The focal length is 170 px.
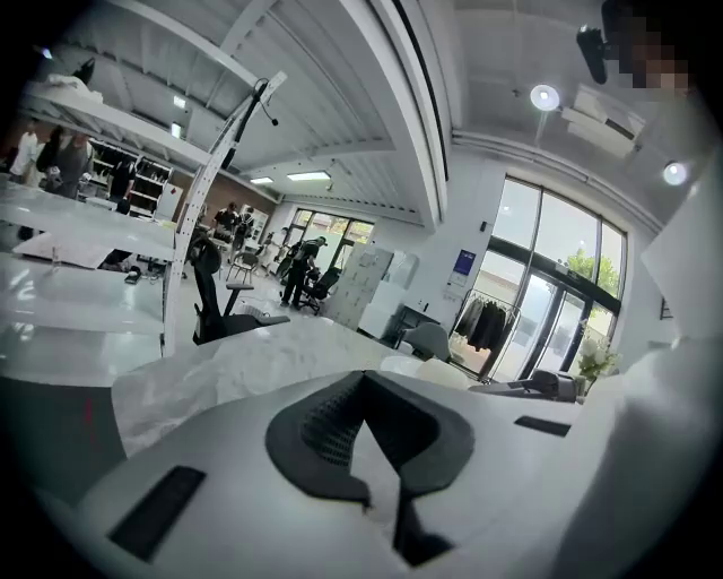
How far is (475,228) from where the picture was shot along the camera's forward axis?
9.408ft

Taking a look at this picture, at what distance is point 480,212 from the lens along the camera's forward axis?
2832 millimetres

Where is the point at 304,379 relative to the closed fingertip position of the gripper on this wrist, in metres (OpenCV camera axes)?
(-0.116, 0.116, 0.185)

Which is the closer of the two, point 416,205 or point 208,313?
point 208,313

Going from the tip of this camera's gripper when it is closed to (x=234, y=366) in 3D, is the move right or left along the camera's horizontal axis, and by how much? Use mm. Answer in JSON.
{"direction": "left", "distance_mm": 222}

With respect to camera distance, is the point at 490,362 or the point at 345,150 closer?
the point at 345,150

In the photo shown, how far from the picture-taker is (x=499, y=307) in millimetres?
2473

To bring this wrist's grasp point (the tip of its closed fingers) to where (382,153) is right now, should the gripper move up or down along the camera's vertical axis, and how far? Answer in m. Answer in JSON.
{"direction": "up", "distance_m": 1.722}

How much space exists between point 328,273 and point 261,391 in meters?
3.849

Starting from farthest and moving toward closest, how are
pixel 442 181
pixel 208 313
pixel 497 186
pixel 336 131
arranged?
pixel 497 186, pixel 442 181, pixel 336 131, pixel 208 313

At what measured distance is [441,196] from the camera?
2413 mm

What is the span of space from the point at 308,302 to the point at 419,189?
2.974 m

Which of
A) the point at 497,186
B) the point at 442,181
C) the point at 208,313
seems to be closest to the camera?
the point at 208,313

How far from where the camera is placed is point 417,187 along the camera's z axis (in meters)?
2.053

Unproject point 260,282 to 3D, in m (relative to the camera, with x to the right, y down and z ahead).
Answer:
(-2.482, -0.199, 3.865)

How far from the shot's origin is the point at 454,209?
120.12 inches

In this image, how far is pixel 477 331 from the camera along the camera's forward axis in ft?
8.136

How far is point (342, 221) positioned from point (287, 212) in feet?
6.349

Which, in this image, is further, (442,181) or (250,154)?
(250,154)

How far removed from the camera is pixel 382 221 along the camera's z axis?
3.750 meters

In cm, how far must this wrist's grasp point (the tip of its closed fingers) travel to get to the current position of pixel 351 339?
48.4

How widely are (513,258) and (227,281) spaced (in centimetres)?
568.5

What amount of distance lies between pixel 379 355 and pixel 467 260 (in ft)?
10.303

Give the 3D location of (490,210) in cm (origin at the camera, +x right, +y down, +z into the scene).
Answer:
(256.8, -157.7, 275.0)

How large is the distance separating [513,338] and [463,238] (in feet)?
7.216

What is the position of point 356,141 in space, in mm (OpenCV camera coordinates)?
(-67, -2035, 1918)

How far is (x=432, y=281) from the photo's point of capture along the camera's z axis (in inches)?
123.45
